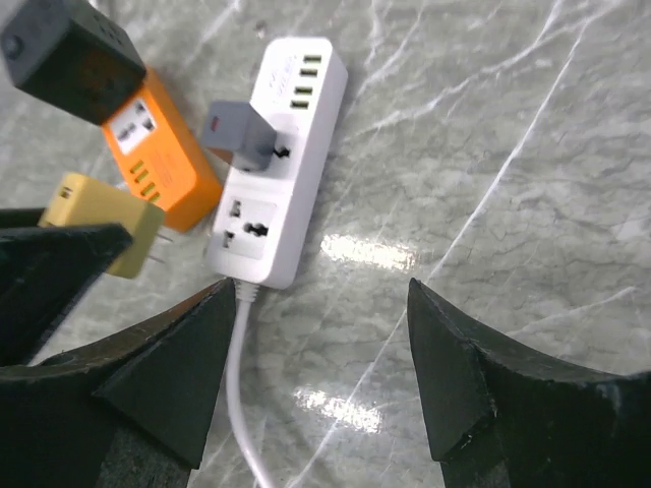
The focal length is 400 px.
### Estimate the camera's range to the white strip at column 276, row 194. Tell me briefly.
About 23.9 cm.

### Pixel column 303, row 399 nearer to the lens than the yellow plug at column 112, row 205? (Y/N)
N

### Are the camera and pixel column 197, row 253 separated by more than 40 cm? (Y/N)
N

